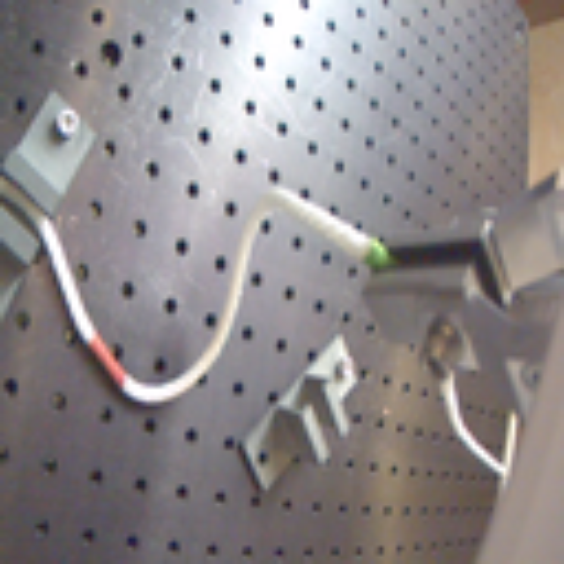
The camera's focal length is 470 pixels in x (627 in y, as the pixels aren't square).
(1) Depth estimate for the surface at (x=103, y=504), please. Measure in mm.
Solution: 216
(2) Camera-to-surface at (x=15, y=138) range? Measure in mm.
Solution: 190
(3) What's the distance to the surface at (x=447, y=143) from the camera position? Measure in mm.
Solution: 388
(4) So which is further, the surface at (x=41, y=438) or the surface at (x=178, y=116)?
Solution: surface at (x=178, y=116)
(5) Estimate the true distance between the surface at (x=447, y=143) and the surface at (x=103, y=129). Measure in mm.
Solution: 293
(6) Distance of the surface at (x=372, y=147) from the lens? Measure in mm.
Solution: 332
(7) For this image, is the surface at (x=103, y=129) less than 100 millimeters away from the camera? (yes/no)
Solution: no
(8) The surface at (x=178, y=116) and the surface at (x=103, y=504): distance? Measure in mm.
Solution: 160
